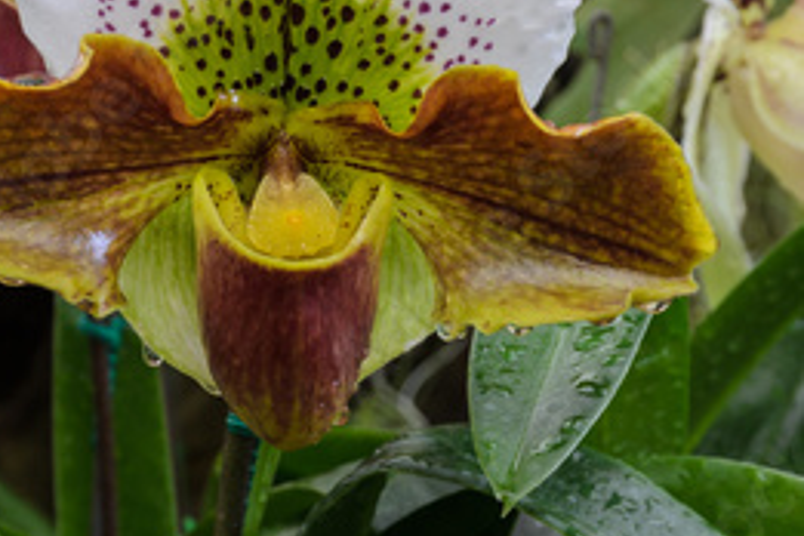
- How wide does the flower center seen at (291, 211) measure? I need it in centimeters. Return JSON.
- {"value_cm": 1.1}
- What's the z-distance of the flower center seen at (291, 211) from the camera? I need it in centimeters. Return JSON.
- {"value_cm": 28.7}
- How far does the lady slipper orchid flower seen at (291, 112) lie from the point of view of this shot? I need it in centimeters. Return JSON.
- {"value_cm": 29.6}
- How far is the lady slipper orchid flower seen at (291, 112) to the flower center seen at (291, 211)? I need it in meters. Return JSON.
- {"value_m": 0.016}
